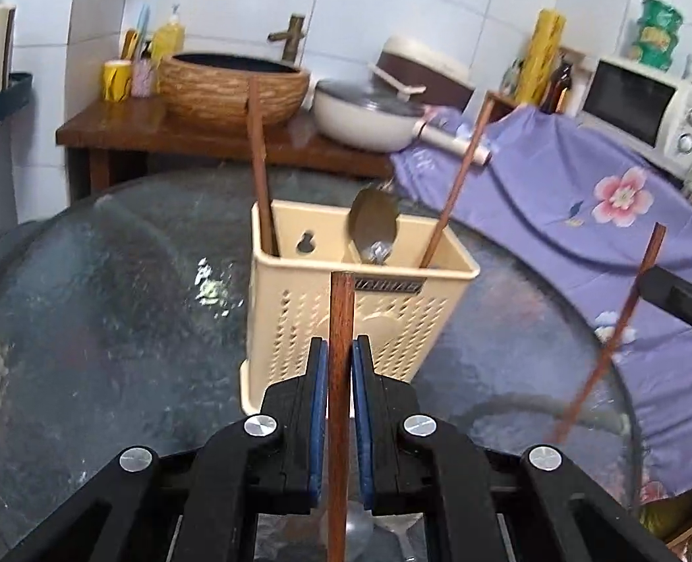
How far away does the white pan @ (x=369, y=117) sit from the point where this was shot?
84.8 centimetres
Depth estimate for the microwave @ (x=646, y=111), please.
78.4 centimetres
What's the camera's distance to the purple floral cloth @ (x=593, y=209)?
83.9 centimetres
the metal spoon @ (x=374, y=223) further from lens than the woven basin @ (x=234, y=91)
nope
